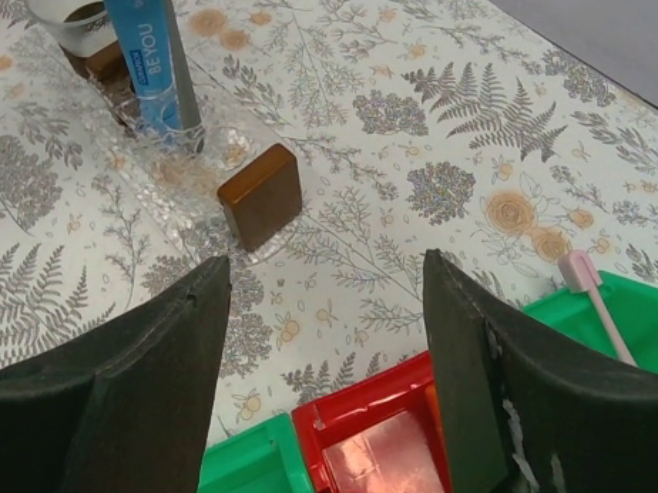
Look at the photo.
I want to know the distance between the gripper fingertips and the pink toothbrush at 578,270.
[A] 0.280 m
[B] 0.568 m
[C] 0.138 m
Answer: A
